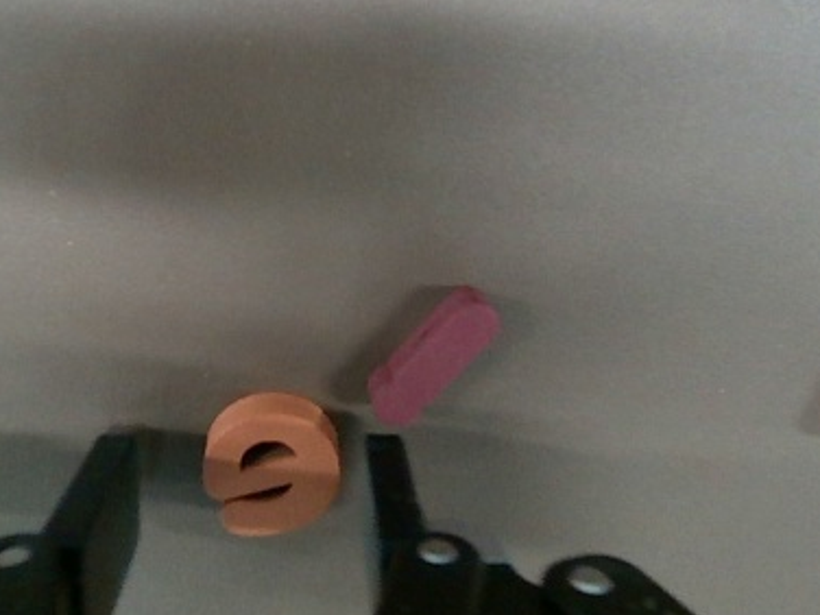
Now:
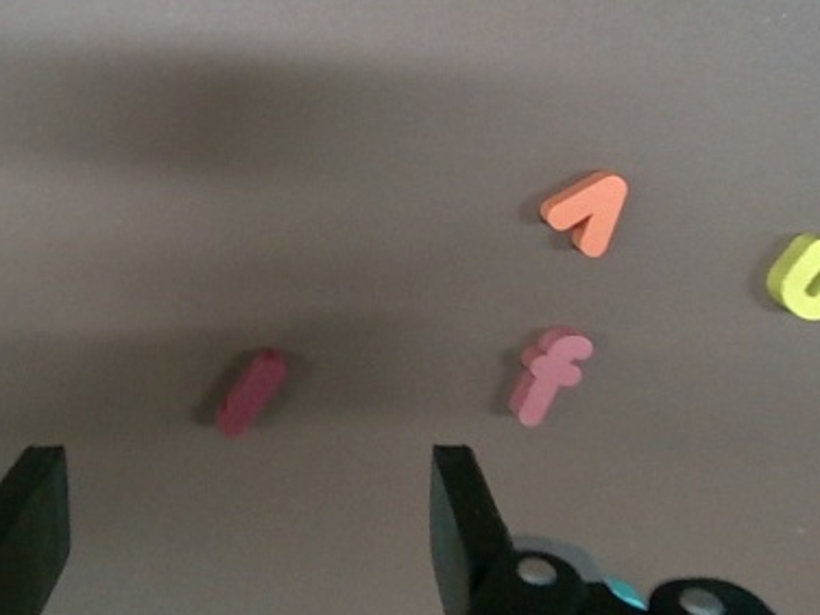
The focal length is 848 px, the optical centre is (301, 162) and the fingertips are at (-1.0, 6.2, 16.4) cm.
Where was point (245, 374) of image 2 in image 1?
[428, 323]
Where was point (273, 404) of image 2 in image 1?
[465, 379]
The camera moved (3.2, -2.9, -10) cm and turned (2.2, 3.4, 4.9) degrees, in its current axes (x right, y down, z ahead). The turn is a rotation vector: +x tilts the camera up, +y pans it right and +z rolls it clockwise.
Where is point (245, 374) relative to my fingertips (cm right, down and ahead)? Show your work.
Same point in image 1: (428, 323)
Lens distortion: small
Without the rotation = (428, 323) rotated by (-2.2, -3.4, -4.9) degrees = (392, 346)
Disparity in x = 392 - 245 = 147 px
Pixels from centre = 392 - 301 = 91 px
Depth = (focal length * move right - pixels from centre * move ahead) / disparity = (848 * 3.2 - 91 * (-10)) / 147 = (2713.6 - (-910)) / 147 = 3623.6 / 147 = 24.7 cm
Right of the camera = (x - centre x) * depth / focal length = (245 - 301) * 24.7 / 848 = -1.6 cm
Down from the camera = (y - centre y) * depth / focal length = (374 - 162) * 24.7 / 848 = 6.2 cm
Offset = (right, down, depth) - fingertips = (-1.6, 6.2, 24.7) - (-1.0, 6.2, 16.4) = (-0.6, 0.0, 8.3) cm
If I closed now, would that point be between the fingertips? no
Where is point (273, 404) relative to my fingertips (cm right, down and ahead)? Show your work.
Same point in image 1: (465, 379)
Lens distortion: small
Without the rotation = (465, 379) rotated by (-2.2, -3.4, -4.9) degrees = (434, 399)
Disparity in x = 434 - 273 = 161 px
Pixels from centre = 434 - 301 = 133 px
Depth = (focal length * move right - pixels from centre * move ahead) / disparity = (848 * 3.2 - 133 * (-10)) / 161 = (2713.6 - (-1330)) / 161 = 4043.6 / 161 = 25.1 cm
Right of the camera = (x - centre x) * depth / focal length = (273 - 301) * 25.1 / 848 = -0.8 cm
Down from the camera = (y - centre y) * depth / focal length = (404 - 162) * 25.1 / 848 = 7.2 cm
Offset = (right, down, depth) - fingertips = (-0.8, 7.2, 25.1) - (-1.0, 6.2, 16.4) = (0.2, 1.0, 8.7) cm
If I closed now, would that point be between the fingertips? no
